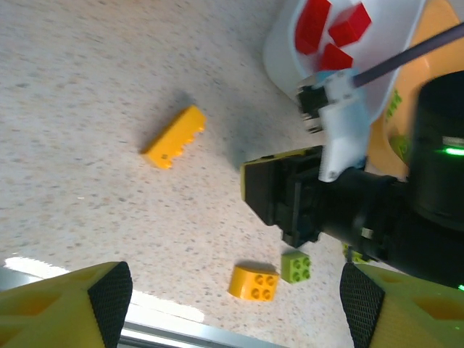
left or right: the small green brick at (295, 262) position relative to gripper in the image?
Right.

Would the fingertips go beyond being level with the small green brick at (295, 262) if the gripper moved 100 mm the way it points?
No.

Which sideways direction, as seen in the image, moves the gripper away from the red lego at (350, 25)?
Left.

